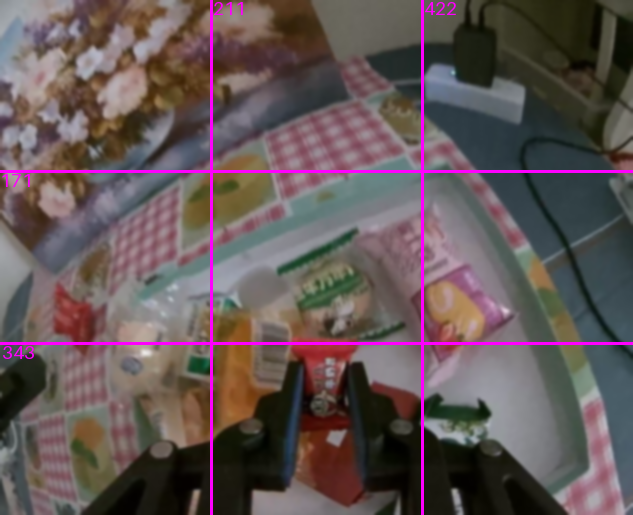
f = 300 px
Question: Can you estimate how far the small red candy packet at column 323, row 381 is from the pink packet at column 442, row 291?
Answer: 3.2 inches.

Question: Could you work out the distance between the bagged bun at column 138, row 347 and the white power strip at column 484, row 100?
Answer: 14.8 inches.

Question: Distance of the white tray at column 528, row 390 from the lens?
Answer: 5.2 inches.

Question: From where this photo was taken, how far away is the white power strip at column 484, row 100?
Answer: 9.7 inches.

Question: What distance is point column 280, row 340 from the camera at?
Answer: 6.3 inches.

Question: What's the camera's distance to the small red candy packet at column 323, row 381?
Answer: 4.2 inches.

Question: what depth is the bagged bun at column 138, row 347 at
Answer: 5.8 inches.

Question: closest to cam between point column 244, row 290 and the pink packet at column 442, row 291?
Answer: The pink packet at column 442, row 291.

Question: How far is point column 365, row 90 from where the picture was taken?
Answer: 12.9 inches.

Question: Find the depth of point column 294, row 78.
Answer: 11.9 inches.

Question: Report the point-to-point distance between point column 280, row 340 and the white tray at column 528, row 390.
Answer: 6.2 inches.

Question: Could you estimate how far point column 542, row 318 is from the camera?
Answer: 5.3 inches.

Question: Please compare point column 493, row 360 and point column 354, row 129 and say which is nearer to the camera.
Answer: Point column 493, row 360.

